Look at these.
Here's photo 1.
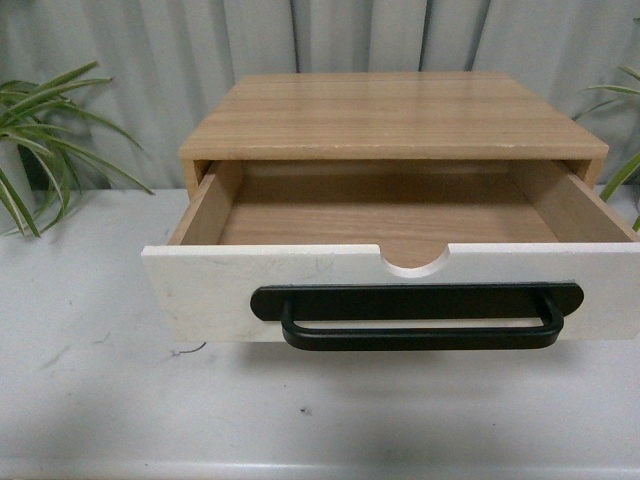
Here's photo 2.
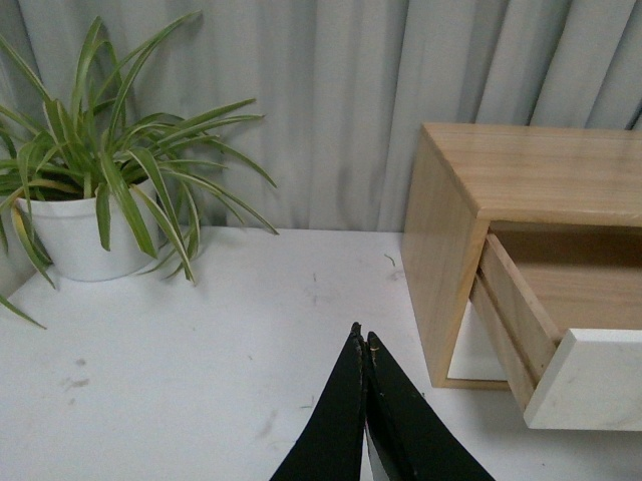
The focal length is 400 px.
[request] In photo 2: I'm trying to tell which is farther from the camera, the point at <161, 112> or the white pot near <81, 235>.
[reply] The point at <161, 112>
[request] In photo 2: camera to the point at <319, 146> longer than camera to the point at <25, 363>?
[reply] Yes
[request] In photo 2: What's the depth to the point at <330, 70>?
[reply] 54.3 centimetres
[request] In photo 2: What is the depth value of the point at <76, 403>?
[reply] 39.0 centimetres
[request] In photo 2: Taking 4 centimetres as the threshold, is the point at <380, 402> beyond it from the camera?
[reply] Yes
